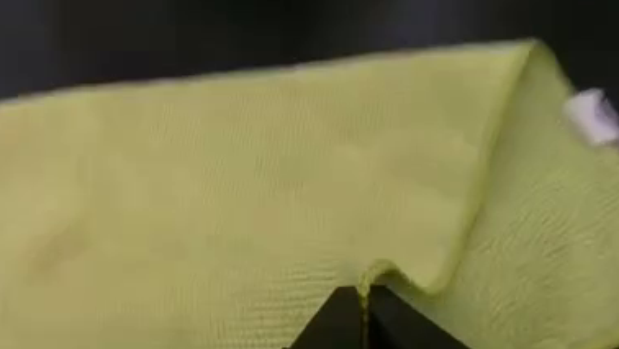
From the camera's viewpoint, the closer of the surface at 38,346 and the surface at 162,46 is the surface at 38,346.
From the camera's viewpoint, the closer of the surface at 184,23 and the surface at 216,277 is the surface at 216,277.
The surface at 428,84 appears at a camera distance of 19.2 cm.
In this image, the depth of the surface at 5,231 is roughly 19.4 cm.
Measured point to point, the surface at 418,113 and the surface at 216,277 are 9.0 cm apart.
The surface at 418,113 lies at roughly 18.9 cm from the camera.
